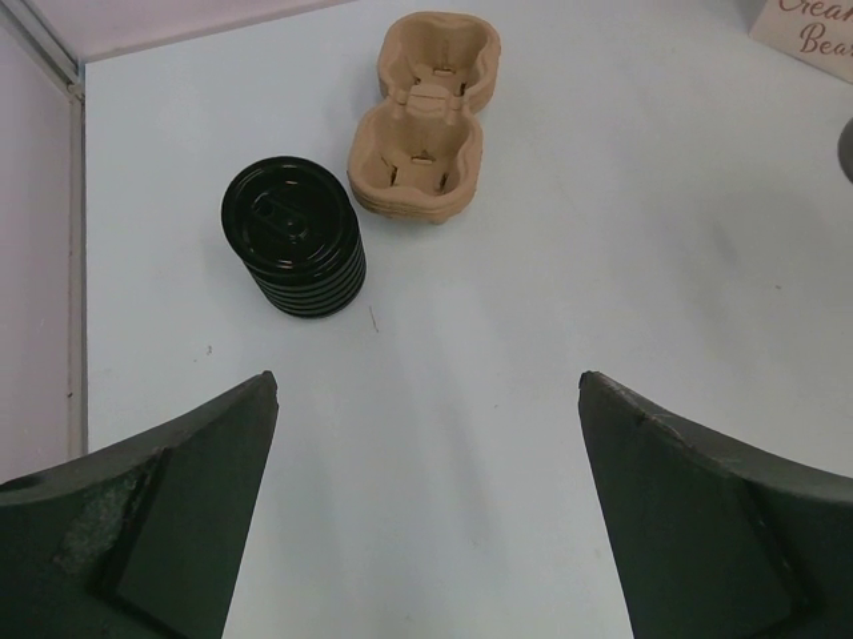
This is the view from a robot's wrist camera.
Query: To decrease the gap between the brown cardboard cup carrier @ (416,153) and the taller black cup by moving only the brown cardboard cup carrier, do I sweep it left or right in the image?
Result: left
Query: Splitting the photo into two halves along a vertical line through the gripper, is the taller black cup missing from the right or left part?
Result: right
